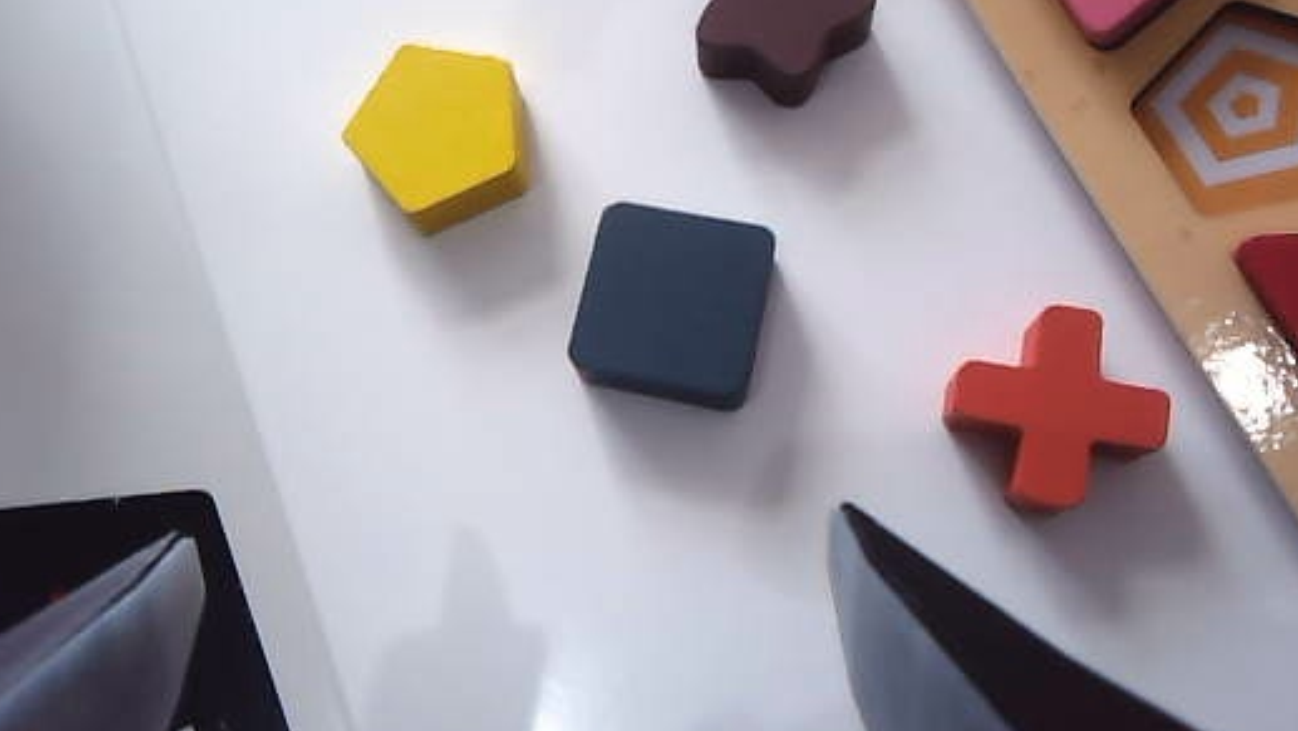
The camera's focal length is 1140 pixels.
Looking through the camera, how would the slate-blue cube near <676, 282> have to move, left/right, up/down and forward/back, to end up at the yellow pentagon block near <438, 131>?
A. 45mm to the right, 30mm up and 14mm forward
B. 45mm to the right, 30mm down and 14mm forward
C. 45mm to the left, 30mm up and 14mm forward
D. 45mm to the left, 30mm down and 14mm forward
C

Is the slate-blue cube near <676, 282> narrow enough relative to a 47mm gripper opening?
A. Yes
B. No
A

Is the 80mm finger gap too small to fit the yellow pentagon block near <438, 131>?
A. Yes
B. No
B

